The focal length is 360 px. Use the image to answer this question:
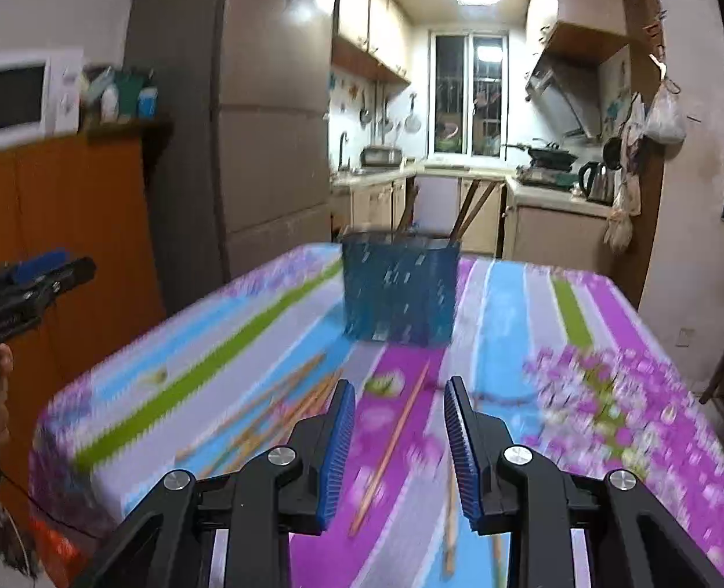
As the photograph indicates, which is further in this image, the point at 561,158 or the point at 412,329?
the point at 561,158

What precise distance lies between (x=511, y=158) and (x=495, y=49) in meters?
1.18

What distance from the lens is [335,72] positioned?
2.47m

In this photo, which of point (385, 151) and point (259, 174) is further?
point (385, 151)

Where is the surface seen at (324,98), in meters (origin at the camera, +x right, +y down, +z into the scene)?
(-0.158, -0.733, 1.200)

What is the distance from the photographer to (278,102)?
982mm

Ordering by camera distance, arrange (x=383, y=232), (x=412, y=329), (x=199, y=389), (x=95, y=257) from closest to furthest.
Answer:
(x=199, y=389) < (x=412, y=329) < (x=383, y=232) < (x=95, y=257)

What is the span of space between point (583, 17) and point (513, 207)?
1.09 m

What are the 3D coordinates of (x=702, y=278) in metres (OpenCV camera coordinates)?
(1.456, -0.071, 1.012)

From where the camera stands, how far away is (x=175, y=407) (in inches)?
13.78

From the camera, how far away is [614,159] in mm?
1137

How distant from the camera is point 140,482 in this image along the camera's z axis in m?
0.25

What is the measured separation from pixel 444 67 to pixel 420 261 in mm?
3521

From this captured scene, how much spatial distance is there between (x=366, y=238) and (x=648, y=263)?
4.260ft

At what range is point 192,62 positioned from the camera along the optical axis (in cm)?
78.6

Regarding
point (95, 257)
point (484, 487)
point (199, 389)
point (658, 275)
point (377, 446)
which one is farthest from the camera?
point (658, 275)

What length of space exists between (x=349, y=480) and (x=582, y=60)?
2.42 meters

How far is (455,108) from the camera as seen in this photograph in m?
3.19

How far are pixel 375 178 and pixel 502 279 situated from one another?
1.58 meters

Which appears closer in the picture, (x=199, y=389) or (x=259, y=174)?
(x=199, y=389)

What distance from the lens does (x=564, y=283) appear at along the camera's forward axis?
2.156 feet

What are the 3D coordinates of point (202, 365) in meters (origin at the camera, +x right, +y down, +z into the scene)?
(-0.211, 0.093, 0.429)

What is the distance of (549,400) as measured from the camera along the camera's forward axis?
1.104 feet
